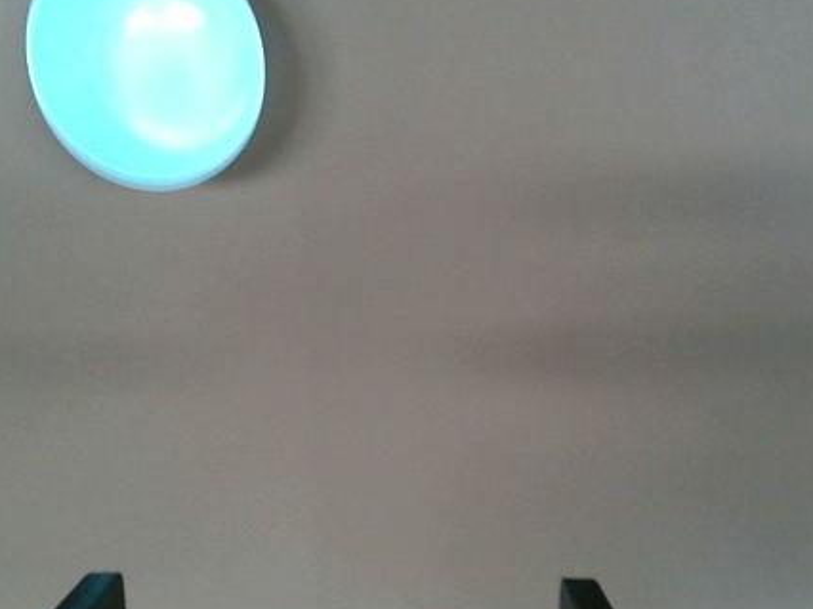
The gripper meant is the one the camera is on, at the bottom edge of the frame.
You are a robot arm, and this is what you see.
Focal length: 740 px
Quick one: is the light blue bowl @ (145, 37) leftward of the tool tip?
yes
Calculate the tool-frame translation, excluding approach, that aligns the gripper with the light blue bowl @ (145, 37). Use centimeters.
left 12.1 centimeters / up 18.6 centimeters
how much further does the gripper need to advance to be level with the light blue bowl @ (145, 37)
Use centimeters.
~25.3 centimeters
